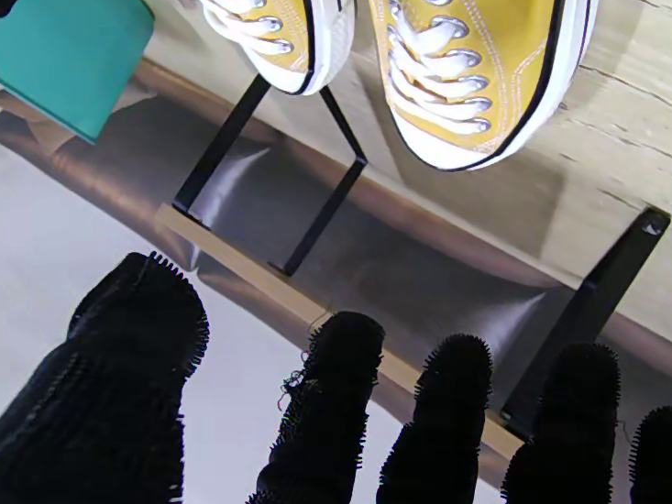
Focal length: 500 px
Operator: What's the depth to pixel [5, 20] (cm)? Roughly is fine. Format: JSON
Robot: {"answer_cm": 47}
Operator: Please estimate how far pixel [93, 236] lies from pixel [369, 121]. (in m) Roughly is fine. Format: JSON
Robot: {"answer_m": 0.45}
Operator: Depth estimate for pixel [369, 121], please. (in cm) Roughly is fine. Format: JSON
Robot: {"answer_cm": 46}
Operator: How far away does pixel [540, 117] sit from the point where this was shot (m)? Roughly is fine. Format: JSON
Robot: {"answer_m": 0.20}
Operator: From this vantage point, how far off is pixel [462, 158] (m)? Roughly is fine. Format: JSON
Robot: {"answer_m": 0.23}
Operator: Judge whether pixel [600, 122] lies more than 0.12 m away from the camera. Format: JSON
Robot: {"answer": true}
